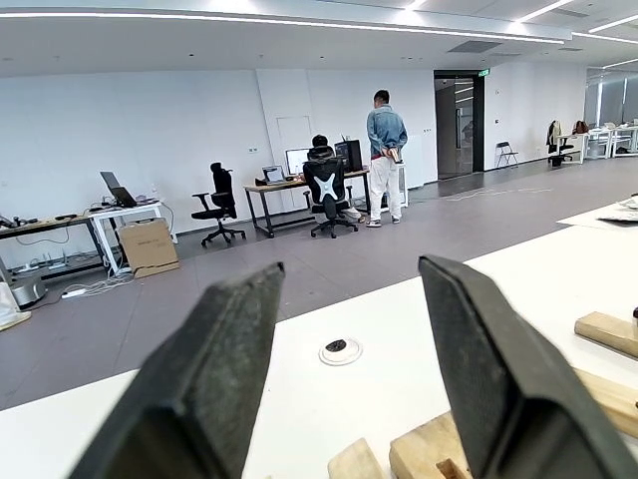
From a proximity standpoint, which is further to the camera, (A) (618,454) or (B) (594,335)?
(B) (594,335)

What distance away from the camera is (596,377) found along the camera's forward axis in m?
0.280

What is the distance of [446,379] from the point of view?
8.1cm

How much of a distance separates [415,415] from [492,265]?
0.393m

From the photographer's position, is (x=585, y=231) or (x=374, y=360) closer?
(x=374, y=360)

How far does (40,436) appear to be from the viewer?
32.4 cm

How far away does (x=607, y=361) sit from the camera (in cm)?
31.4

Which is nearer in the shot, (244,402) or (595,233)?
(244,402)

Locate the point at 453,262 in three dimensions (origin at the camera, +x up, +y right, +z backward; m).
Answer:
(-0.002, 0.031, -0.081)

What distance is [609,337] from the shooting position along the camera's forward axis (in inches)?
13.07

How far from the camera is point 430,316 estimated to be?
0.289 ft

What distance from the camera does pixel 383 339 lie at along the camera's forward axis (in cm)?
41.9

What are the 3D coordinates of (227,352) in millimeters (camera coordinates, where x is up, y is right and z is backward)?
(-21, -23, -63)

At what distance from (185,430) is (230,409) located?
0.034ft

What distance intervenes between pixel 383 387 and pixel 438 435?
0.109 metres

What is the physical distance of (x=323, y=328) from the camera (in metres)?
0.458

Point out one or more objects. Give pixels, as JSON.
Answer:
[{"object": "green sign", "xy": [483, 73]}]
